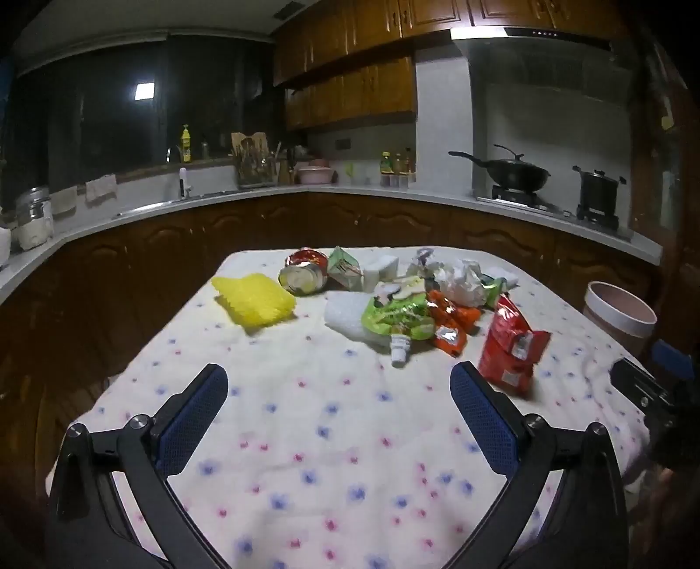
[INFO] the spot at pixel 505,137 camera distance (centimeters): 112
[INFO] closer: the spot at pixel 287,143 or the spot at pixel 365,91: spot at pixel 365,91
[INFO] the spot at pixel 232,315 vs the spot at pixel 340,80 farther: spot at pixel 340,80
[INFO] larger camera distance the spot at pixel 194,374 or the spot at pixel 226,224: spot at pixel 226,224
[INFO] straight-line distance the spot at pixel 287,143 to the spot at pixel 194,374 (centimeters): 225
